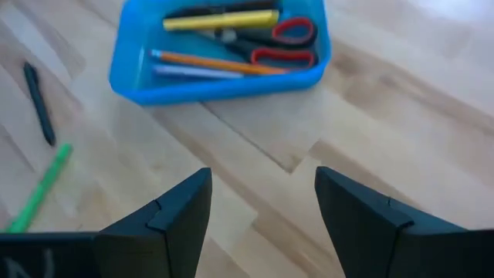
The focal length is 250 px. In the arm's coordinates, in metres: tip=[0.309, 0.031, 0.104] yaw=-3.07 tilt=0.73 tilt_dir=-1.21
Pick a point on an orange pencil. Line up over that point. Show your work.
Orange pencil: pixel (209, 62)
Where the gripper would land: (291, 202)
Offset right in the picture ≈ -0.079 m
Offset up in the picture ≈ 0.147 m
Picture right, in the arm's axes = (cos(yaw), sin(yaw)) = (cos(-3.07), sin(-3.07)) = (-0.997, -0.072)
Picture up, in the arm's axes = (-sin(yaw), cos(yaw)) = (0.072, -0.997)
Move = offset right * picture right + offset up * picture up = -0.079 * (-0.997, -0.072) + 0.147 * (0.072, -0.997) = (0.089, -0.141) m
Goal = tip + move = (0.309, 0.031) + (0.089, -0.141) = (0.398, -0.110) m
Length of the move = sqrt(0.089^2 + (-0.141)^2) = 0.167 m
Lined up already (within 0.02 m)? 0.167 >= 0.02, so no
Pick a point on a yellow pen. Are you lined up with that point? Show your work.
Yellow pen: pixel (220, 22)
Where the gripper would land: (291, 202)
Offset right in the picture ≈ -0.067 m
Offset up in the picture ≈ 0.196 m
Picture right, in the arm's axes = (cos(yaw), sin(yaw)) = (cos(-3.07), sin(-3.07)) = (-0.997, -0.072)
Picture up, in the arm's axes = (-sin(yaw), cos(yaw)) = (0.072, -0.997)
Move = offset right * picture right + offset up * picture up = -0.067 * (-0.997, -0.072) + 0.196 * (0.072, -0.997) = (0.081, -0.191) m
Goal = tip + move = (0.309, 0.031) + (0.081, -0.191) = (0.390, -0.160) m
Length of the move = sqrt(0.081^2 + (-0.191)^2) = 0.207 m
Lined up (within 0.02 m)? 0.207 >= 0.02, so no
